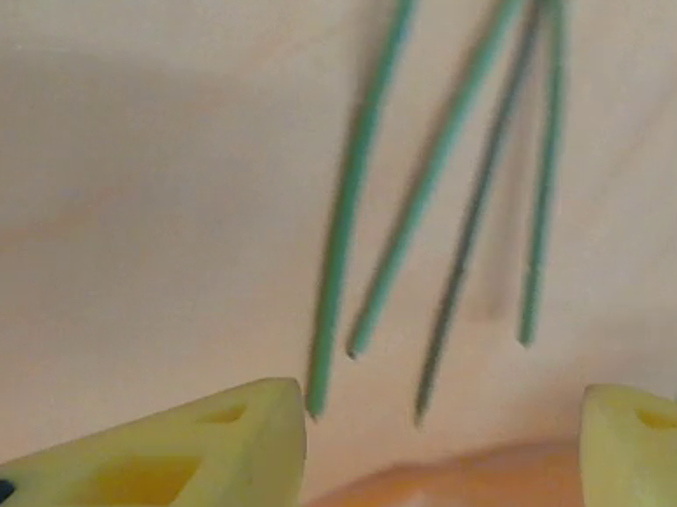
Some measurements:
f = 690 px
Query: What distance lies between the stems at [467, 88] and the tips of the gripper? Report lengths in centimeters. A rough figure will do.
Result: 15 cm
